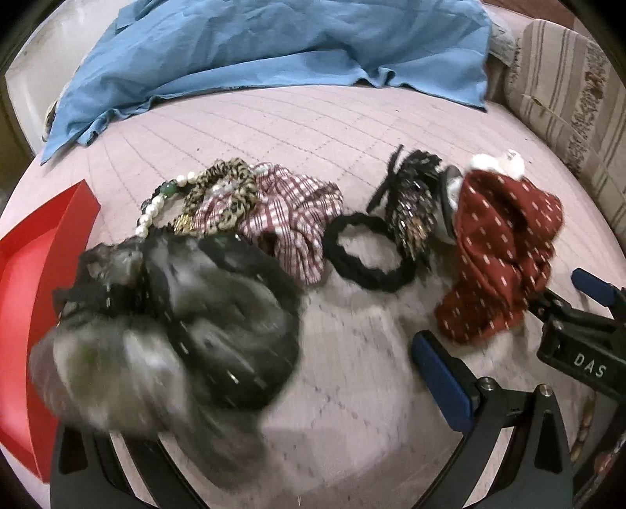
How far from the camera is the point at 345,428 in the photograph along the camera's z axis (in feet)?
0.277

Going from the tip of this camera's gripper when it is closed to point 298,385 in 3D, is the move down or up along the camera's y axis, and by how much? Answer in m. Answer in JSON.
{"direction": "down", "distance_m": 0.019}

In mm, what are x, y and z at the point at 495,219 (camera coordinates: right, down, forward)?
(69, -16, 70)

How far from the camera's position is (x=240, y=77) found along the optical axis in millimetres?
294

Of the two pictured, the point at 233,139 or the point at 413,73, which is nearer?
the point at 233,139

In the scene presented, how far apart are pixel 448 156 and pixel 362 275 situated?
0.182 m

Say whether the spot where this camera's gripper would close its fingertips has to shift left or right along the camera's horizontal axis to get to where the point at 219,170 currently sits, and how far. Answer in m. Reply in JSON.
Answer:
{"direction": "left", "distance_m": 0.051}

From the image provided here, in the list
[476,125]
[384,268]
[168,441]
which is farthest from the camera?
[476,125]

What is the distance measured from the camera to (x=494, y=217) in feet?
0.230

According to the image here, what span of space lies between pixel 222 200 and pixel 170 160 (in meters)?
0.133

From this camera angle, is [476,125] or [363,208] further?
[476,125]

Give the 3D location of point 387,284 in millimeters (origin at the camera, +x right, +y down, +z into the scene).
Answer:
(35, 10, 107)

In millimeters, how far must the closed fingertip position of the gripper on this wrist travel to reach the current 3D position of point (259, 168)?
96

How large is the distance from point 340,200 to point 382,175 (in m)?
0.062

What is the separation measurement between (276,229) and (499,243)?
0.297ft

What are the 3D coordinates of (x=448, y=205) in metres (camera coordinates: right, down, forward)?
(0.060, -0.025, 0.091)

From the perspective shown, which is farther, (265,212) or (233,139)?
(233,139)

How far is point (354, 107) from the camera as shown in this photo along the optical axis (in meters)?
0.241

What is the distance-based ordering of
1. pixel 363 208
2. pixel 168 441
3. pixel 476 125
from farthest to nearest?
pixel 476 125 → pixel 363 208 → pixel 168 441

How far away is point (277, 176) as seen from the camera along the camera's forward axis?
0.417 ft

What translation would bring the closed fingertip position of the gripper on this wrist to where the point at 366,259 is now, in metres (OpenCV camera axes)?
(0.031, -0.036, 0.001)

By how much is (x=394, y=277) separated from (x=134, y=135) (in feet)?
1.207

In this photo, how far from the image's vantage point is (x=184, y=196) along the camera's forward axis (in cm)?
15.9

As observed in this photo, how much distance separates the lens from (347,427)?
85mm

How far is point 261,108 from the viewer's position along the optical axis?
0.785 ft

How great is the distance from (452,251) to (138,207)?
234 millimetres

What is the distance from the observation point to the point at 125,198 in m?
0.162
